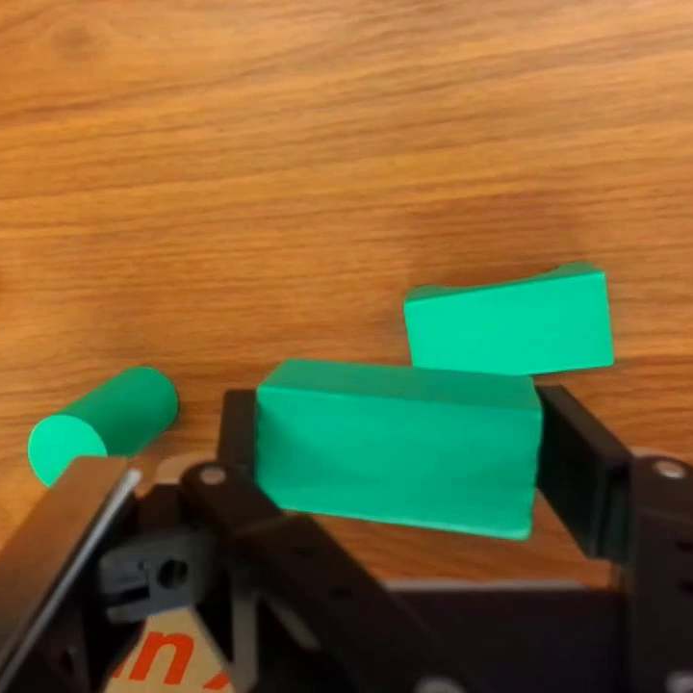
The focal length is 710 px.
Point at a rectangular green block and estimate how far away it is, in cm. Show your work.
Location: (395, 444)
Opposite edges: (390, 523), (403, 367)
Size in pixels = √((403 - 390)² + (523 - 367)²) = 157 px
Real size ≈ 4.0 cm
Distance = focal length · real size / size in pixels = 710 · 4.0 / 157 = 18.1 cm
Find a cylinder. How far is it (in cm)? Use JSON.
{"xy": [113, 422], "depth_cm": 24.9}
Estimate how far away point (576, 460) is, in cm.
14.4
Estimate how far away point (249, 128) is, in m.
0.272
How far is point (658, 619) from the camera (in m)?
0.078
